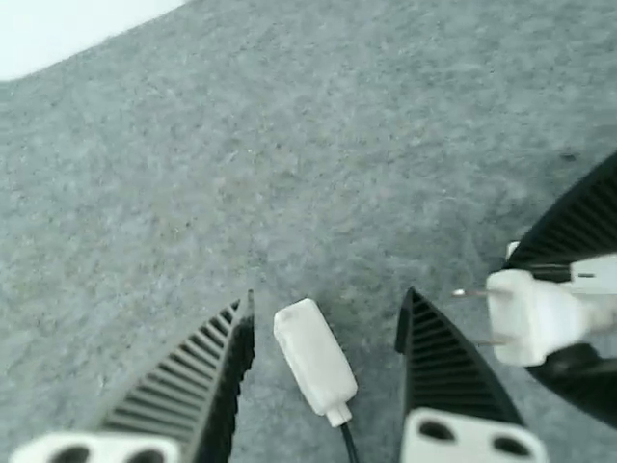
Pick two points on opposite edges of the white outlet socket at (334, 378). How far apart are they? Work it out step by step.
Physical span ≈ 2.5 cm
Opposite edges: (303, 394), (351, 370)
Apparent span = √((351 - 303)² + (394 - 370)²) = 54 px
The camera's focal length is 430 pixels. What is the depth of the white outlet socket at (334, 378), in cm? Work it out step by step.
Distance from the camera = focal length · physical span / apparent span = 430 · 2.5 / 54 = 19.9 cm
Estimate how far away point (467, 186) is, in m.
0.243
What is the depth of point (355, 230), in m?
0.248
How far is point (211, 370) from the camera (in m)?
0.093
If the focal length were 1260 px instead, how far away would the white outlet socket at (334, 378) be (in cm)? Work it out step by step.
Distance from the camera = focal length · physical span / apparent span = 1260 · 2.5 / 54 = 58.3 cm
